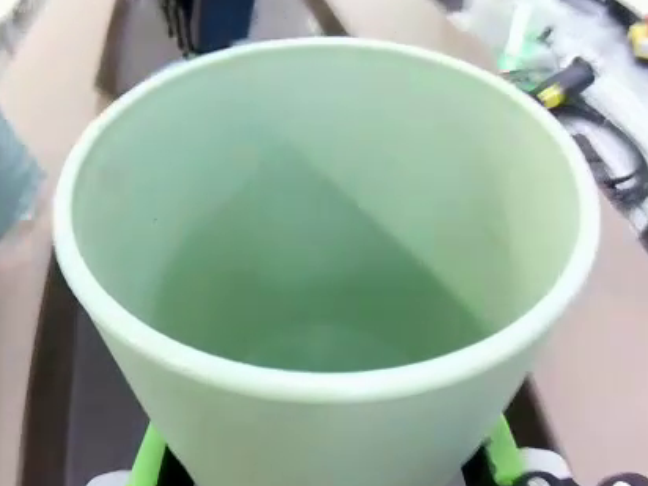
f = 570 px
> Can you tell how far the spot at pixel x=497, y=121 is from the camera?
That's 4.3in.
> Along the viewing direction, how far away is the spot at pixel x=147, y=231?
About 4.5in.
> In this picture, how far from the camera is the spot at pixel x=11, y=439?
Roughly 11.7in.
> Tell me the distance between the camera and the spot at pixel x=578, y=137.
Maybe 29.8in.
